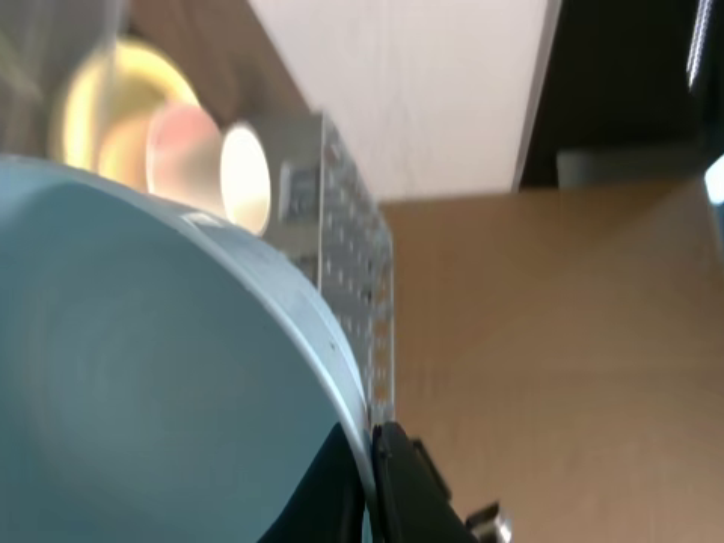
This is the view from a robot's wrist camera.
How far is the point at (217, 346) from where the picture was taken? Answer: Depth: 13.2 centimeters.
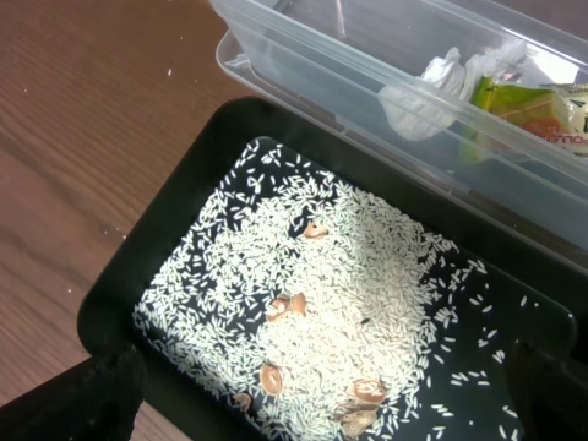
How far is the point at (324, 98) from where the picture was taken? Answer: Depth: 26.5 centimeters.
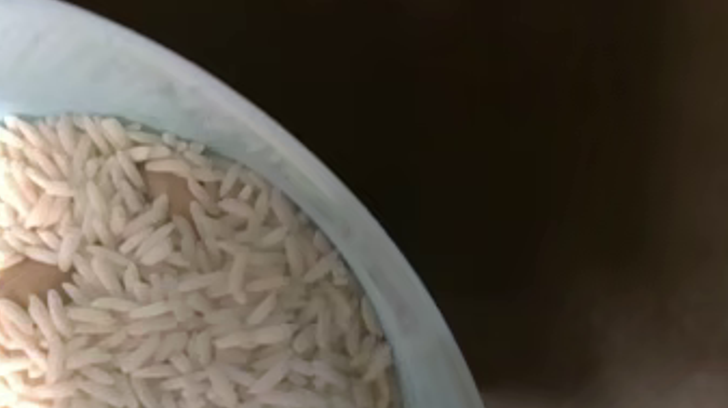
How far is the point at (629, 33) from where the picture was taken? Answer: Depth: 10.6 centimeters.
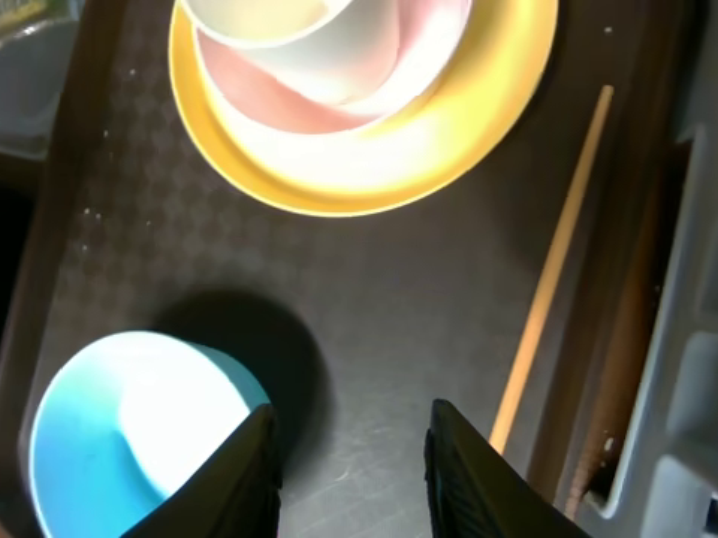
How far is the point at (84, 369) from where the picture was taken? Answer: Depth: 22.1 centimeters.
